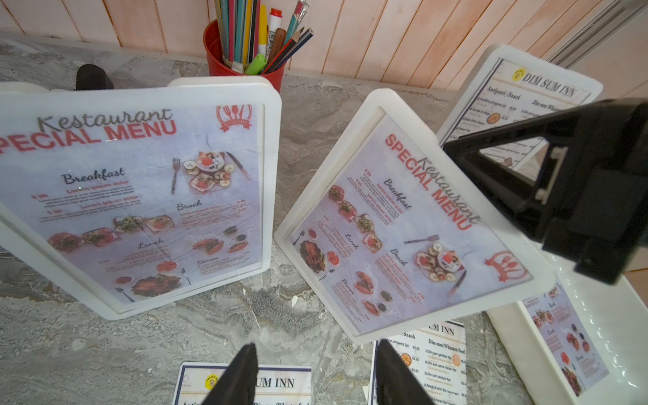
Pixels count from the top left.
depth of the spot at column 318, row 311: 30.4 cm.
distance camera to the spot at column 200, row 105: 13.2 cm.
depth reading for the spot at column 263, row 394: 25.1 cm.
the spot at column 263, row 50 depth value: 30.1 cm.
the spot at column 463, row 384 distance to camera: 32.3 cm.
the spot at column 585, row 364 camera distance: 39.5 cm.
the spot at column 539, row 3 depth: 48.7 cm.
